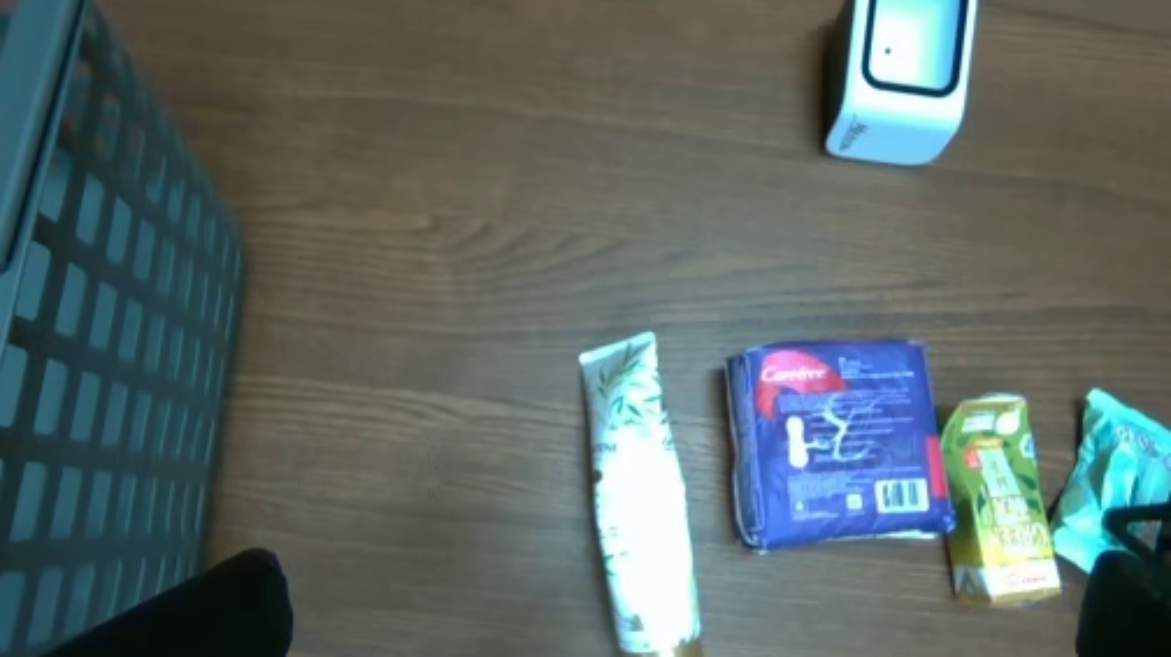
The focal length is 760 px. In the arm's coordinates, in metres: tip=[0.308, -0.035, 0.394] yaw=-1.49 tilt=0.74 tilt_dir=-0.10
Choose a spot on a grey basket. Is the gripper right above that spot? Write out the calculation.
Grey basket: at (82, 282)
Spot straight below the gripper: (562, 546)
Error right in the picture ≈ -0.187 m
Error up in the picture ≈ 0.094 m
Picture right, in the arm's axes = (cos(yaw), sin(yaw)) = (cos(-1.49), sin(-1.49)) = (0.081, -0.997)
Picture up, in the arm's axes = (-sin(yaw), cos(yaw)) = (0.997, 0.081)
Move = error right × picture right + error up × picture up = -0.187 × (0.081, -0.997) + 0.094 × (0.997, 0.081) = (0.079, 0.194) m
Target = tip + move = (0.308, -0.035) + (0.079, 0.194) = (0.387, 0.159) m
Distance to move = √(0.079² + 0.194²) = 0.209 m
Lined up (within 0.02 m)? 0.209 ≥ 0.02, so no
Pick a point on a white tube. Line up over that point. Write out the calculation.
White tube: at (635, 463)
Spot straight below the gripper: (562, 546)
Error right in the picture ≈ 0.038 m
Error up in the picture ≈ 0.050 m
Picture right, in the arm's axes = (cos(yaw), sin(yaw)) = (cos(-1.49), sin(-1.49)) = (0.081, -0.997)
Picture up, in the arm's axes = (-sin(yaw), cos(yaw)) = (0.997, 0.081)
Move = error right × picture right + error up × picture up = 0.038 × (0.081, -0.997) + 0.050 × (0.997, 0.081) = (0.053, -0.034) m
Target = tip + move = (0.308, -0.035) + (0.053, -0.034) = (0.361, -0.069) m
Distance to move = √(0.053² + (-0.034)²) = 0.063 m
Lined up before moving (within 0.02 m)? 0.063 ≥ 0.02, so no
